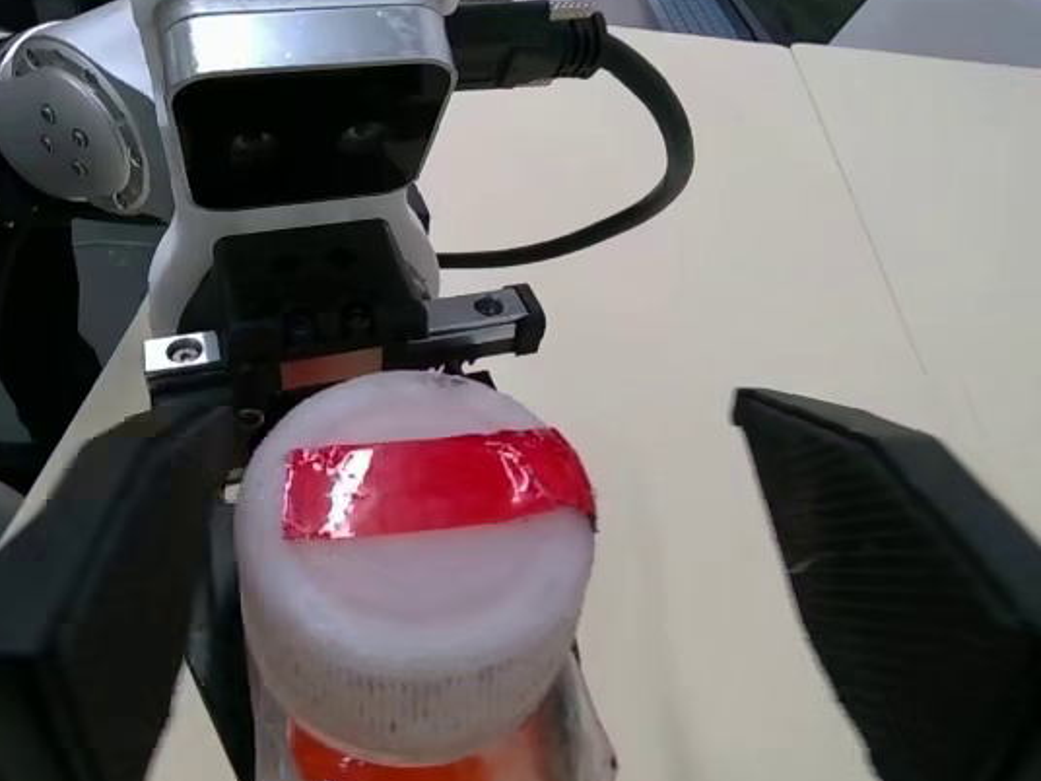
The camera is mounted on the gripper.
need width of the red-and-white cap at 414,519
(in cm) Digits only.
4.0
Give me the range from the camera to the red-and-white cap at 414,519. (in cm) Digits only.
8.7
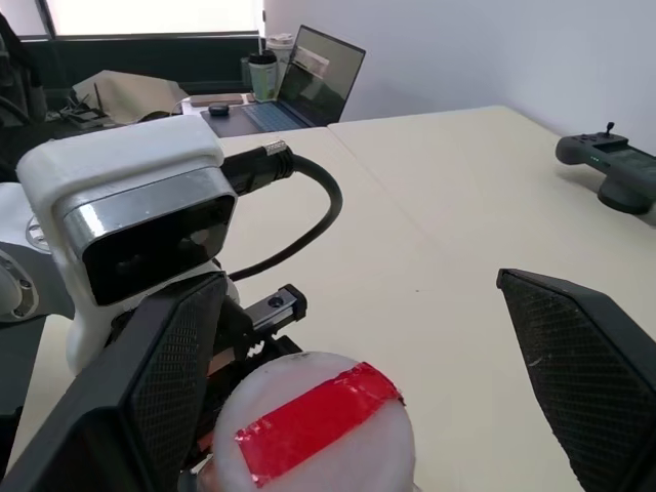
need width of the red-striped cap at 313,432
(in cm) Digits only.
1.3
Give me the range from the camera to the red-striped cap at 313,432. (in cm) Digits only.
8.8
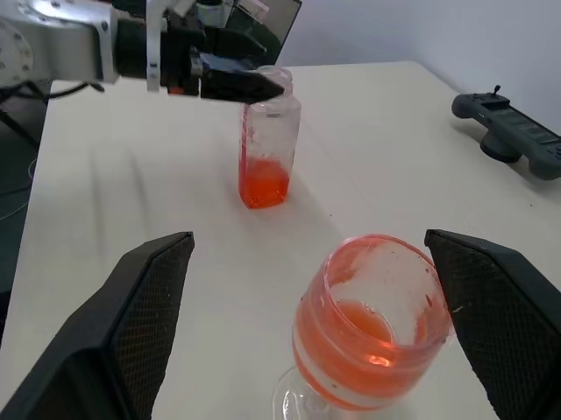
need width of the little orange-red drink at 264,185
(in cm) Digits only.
5.5
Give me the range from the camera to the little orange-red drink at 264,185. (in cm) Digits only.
38.7
